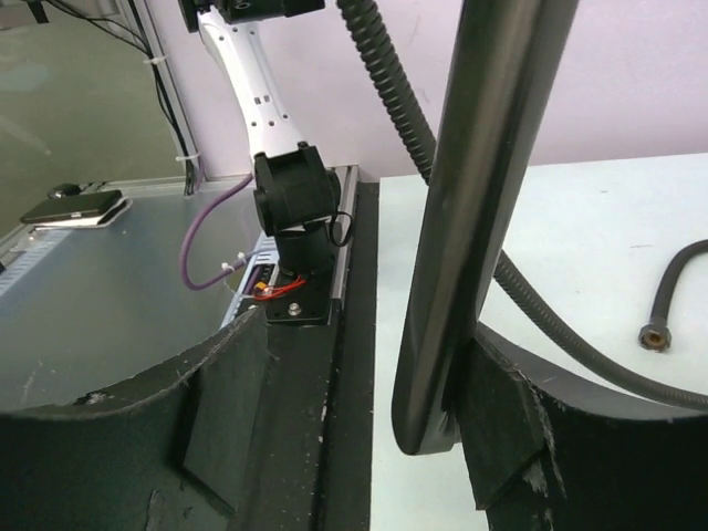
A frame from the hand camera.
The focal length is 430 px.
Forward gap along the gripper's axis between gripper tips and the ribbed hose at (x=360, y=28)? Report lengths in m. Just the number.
0.097
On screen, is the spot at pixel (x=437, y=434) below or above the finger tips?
below
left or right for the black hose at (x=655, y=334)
right
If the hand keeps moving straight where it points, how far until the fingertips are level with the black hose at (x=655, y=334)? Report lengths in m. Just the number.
0.116
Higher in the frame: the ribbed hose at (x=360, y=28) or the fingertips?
the ribbed hose at (x=360, y=28)
